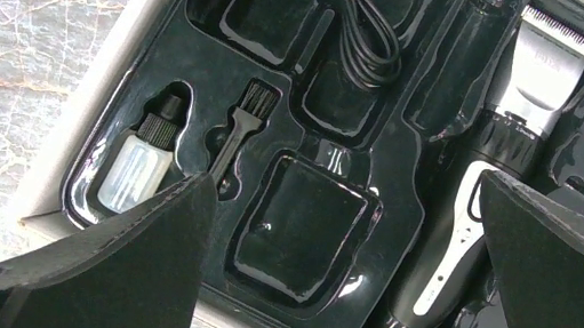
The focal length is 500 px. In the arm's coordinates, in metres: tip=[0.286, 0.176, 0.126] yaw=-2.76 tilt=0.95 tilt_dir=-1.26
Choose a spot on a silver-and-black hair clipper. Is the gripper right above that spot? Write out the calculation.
Silver-and-black hair clipper: pixel (548, 54)
Where the gripper would land: (333, 173)
Offset right in the picture: about 0.102 m
Offset up in the picture: about 0.056 m
Picture right, in the arm's axes = (cos(yaw), sin(yaw)) = (cos(-2.76), sin(-2.76)) = (-0.928, -0.372)
Picture up, in the arm's axes = (-sin(yaw), cos(yaw)) = (0.372, -0.928)
Move = offset right * picture right + offset up * picture up = 0.102 * (-0.928, -0.372) + 0.056 * (0.372, -0.928) = (-0.074, -0.090) m
Target = tip + move = (0.286, 0.176) + (-0.074, -0.090) = (0.212, 0.086) m
Length of the move = sqrt((-0.074)^2 + (-0.090)^2) = 0.117 m
Lined up (within 0.02 m)? 0.117 >= 0.02, so no
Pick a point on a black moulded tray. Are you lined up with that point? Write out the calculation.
Black moulded tray: pixel (328, 185)
Where the gripper would land: (333, 173)
Offset right in the picture: about -0.002 m
Offset up in the picture: about -0.006 m
Picture right, in the arm's axes = (cos(yaw), sin(yaw)) = (cos(-2.76), sin(-2.76)) = (-0.928, -0.372)
Picture up, in the arm's axes = (-sin(yaw), cos(yaw)) = (0.372, -0.928)
Move = offset right * picture right + offset up * picture up = -0.002 * (-0.928, -0.372) + (-0.006) * (0.372, -0.928) = (0.000, 0.006) m
Target = tip + move = (0.286, 0.176) + (0.000, 0.006) = (0.286, 0.182) m
Length of the move = sqrt(0.000^2 + 0.006^2) = 0.006 m
Lined up (within 0.02 m)? 0.006 < 0.02, so yes
